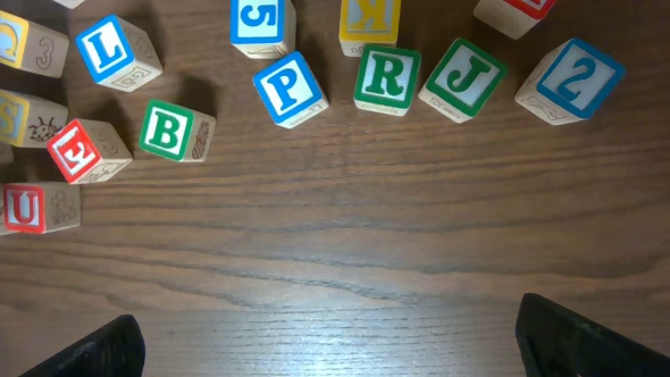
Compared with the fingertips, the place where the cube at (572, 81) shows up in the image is higher.
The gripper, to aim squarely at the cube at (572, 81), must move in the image up.
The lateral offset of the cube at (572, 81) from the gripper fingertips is 12.2 centimeters right.
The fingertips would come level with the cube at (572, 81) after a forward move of 11.3 centimeters.
